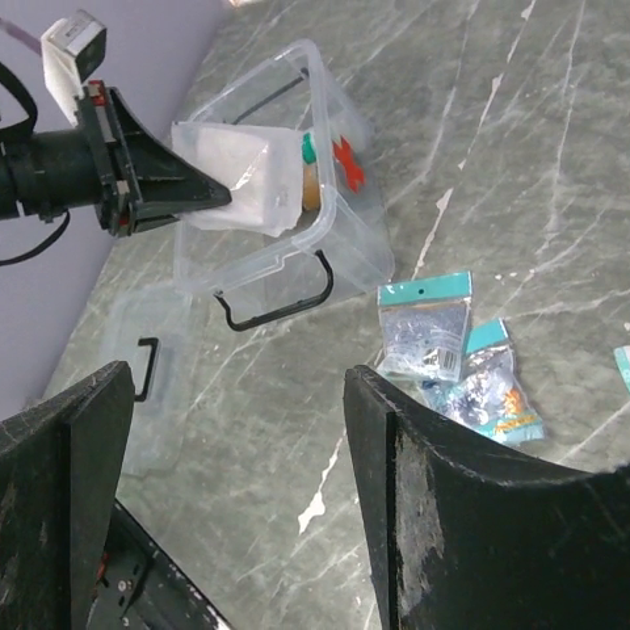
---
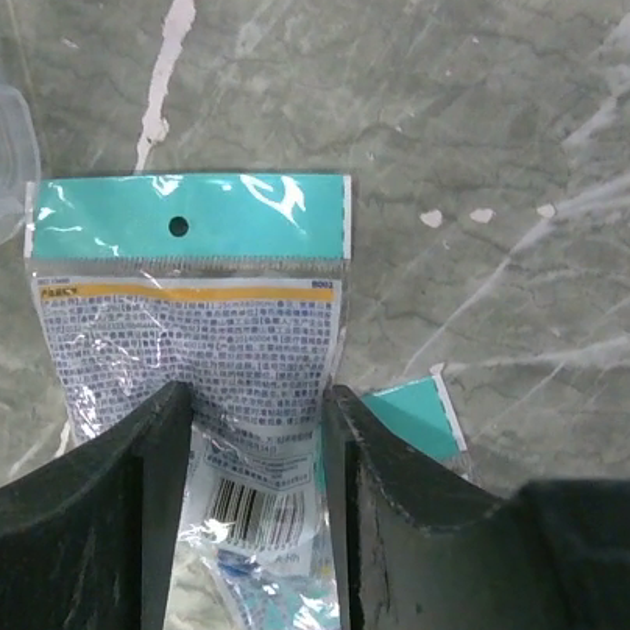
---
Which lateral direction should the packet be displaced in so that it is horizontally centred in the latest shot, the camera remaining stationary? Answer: right
